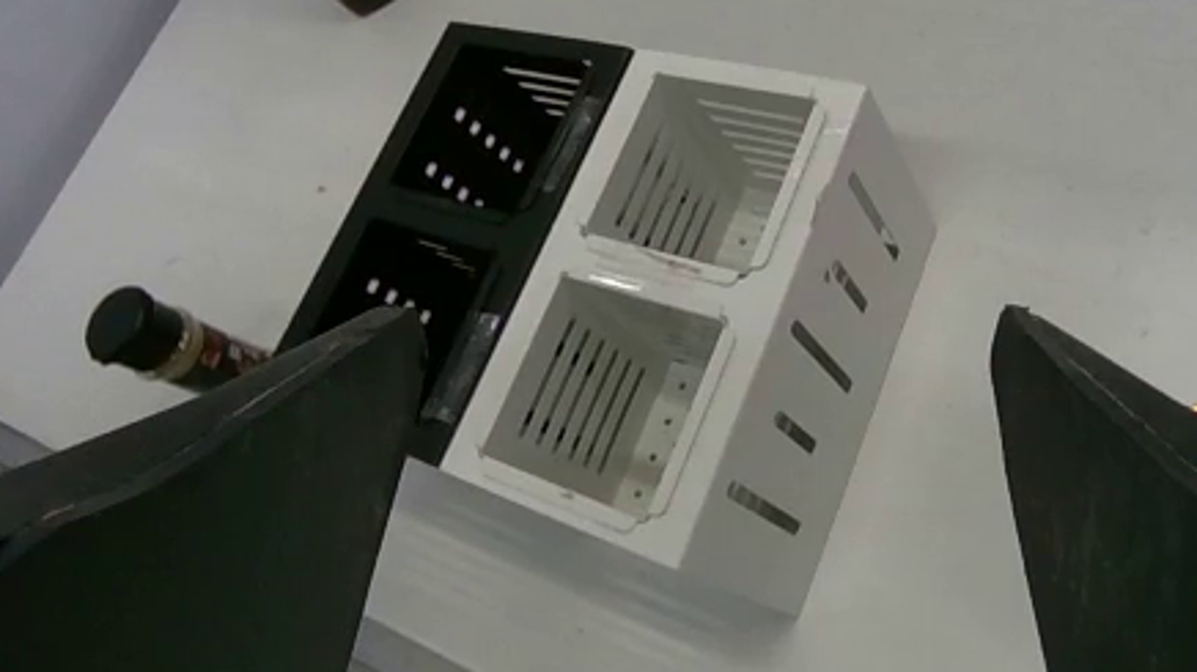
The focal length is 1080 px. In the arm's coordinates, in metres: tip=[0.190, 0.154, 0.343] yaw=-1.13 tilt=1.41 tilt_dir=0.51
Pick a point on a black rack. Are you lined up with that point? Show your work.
Black rack: pixel (533, 108)
Where the gripper would land if lowered vertically: (1052, 649)
Gap right in the picture ≈ -0.210 m
Gap up in the picture ≈ 0.249 m
Picture right, in the arm's axes = (cos(yaw), sin(yaw)) = (cos(-1.13), sin(-1.13)) = (0.427, -0.904)
Picture up, in the arm's axes = (-sin(yaw), cos(yaw)) = (0.904, 0.427)
Move = gap right * picture right + gap up * picture up = -0.210 * (0.427, -0.904) + 0.249 * (0.904, 0.427) = (0.135, 0.296) m
Goal = tip + move = (0.190, 0.154) + (0.135, 0.296) = (0.325, 0.450) m
Distance to move = sqrt(0.135^2 + 0.296^2) = 0.325 m
Lined up (within 0.02 m)? 0.325 >= 0.02, so no
